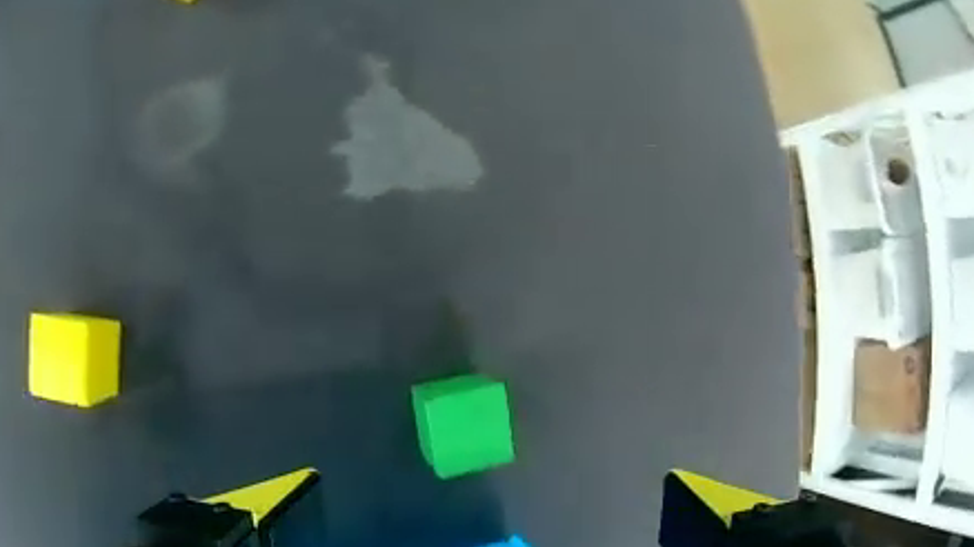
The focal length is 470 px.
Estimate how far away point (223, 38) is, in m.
0.15
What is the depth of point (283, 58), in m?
0.16
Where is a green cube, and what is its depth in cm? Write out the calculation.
Pixel: (463, 412)
Edge pixels: (420, 433), (507, 417)
Size in the image = sqrt((507 - 420)**2 + (433 - 417)**2) = 88 px
Actual size ~ 3.0 cm
Distance = focal length * actual size / size in the image = 470 * 3.0 / 88 = 16.0 cm
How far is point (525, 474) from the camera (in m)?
0.19
